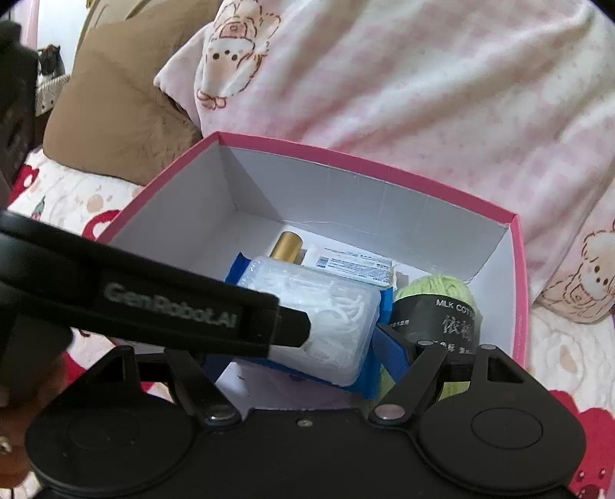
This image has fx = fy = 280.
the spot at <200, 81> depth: 284 mm.
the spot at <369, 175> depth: 239 mm.
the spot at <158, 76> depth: 297 mm.
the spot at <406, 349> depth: 99 mm.
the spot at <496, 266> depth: 211 mm.
